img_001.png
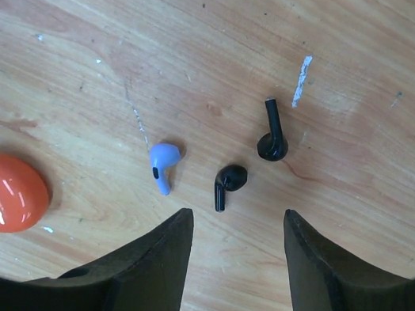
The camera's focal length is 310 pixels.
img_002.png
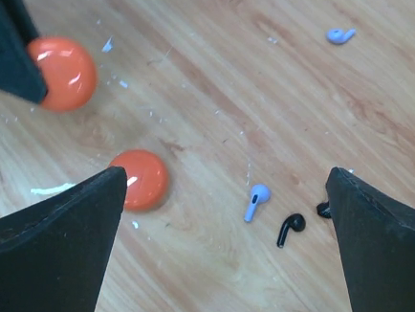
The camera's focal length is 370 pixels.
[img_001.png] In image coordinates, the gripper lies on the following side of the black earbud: left.
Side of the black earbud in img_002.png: right.
